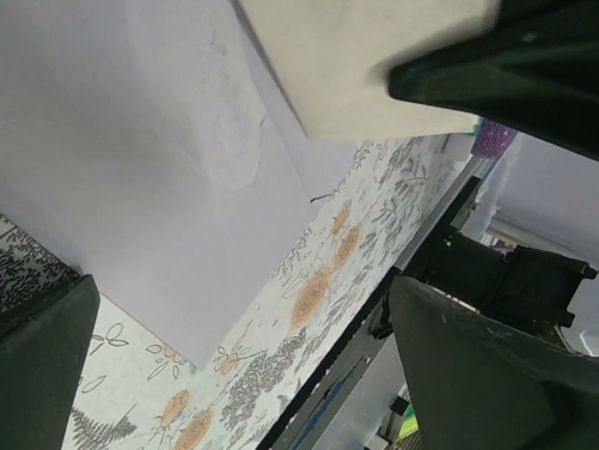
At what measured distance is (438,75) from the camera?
0.158 m

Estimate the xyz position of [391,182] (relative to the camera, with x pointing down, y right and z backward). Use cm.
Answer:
(-2.9, 6.1, -35.5)

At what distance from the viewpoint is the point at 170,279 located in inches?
7.15

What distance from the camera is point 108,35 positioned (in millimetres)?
115

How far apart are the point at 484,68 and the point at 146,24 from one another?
0.095 m

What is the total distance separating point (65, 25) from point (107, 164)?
38 mm

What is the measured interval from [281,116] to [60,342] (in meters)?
0.117

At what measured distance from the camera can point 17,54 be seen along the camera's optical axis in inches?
3.90

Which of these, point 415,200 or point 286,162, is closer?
point 286,162

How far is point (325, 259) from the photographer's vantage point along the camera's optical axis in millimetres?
313

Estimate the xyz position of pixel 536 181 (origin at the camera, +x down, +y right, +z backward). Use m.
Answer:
(-0.066, 0.355, -0.817)

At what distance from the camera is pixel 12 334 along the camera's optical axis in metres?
0.093

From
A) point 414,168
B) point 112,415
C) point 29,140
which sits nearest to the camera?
point 29,140

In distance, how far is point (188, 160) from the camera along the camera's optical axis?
16.1cm

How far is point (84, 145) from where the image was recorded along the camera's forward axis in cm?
12.3

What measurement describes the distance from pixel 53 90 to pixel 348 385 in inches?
18.08

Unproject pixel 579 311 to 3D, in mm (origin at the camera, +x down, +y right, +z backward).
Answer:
(73, 234, -458)

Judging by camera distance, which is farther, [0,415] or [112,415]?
[112,415]

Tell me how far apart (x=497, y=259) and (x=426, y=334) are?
438 mm

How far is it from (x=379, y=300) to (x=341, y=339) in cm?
5.4

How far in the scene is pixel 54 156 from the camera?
0.117 meters

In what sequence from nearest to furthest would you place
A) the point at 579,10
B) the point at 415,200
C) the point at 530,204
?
the point at 579,10, the point at 415,200, the point at 530,204

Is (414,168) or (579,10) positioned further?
(414,168)
